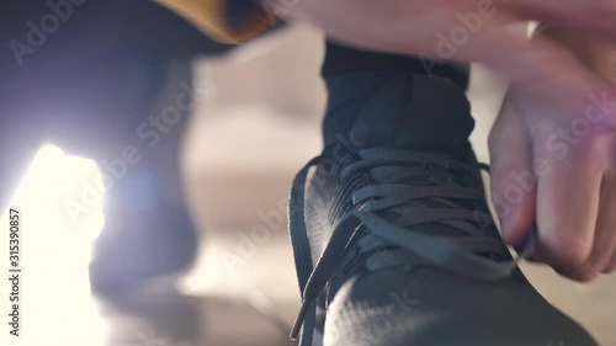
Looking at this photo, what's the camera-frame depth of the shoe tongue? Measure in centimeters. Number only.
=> 51.5
